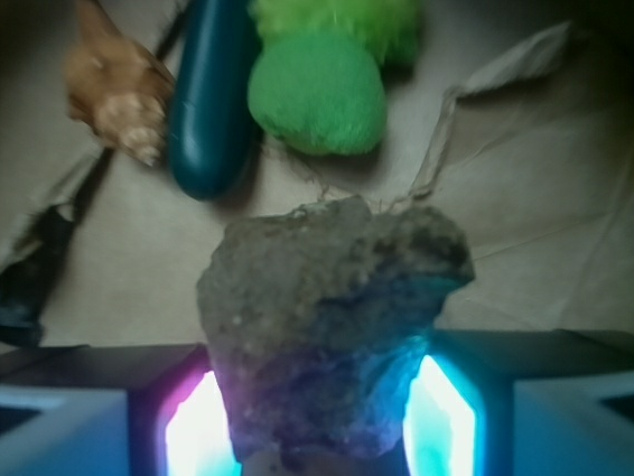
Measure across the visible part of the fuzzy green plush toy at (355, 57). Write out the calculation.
Actual span ~ 4.1 cm
Opposite edges: (262, 54), (412, 60)
Span in pixels = sqrt((412 - 262)**2 + (60 - 54)**2) = 150 px
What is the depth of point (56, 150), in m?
0.133
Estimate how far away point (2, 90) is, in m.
0.142
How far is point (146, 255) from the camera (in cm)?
12.7
